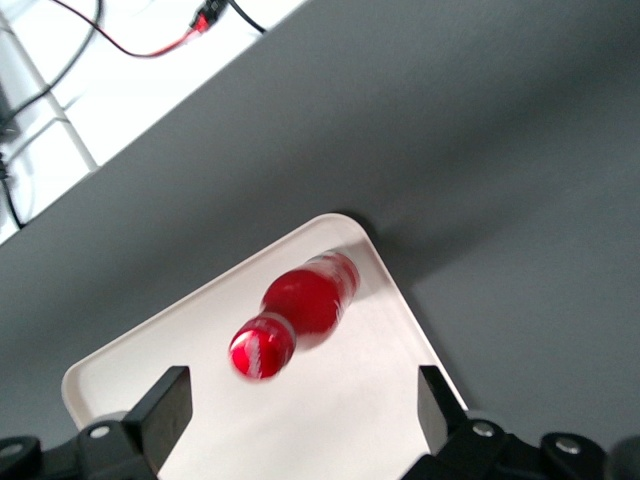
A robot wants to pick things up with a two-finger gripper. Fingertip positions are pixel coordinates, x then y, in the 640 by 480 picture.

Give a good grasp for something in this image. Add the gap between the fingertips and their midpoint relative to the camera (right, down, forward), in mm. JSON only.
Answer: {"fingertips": [[239, 302], [307, 368]], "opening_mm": 51, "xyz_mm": [-28, 51, 208]}

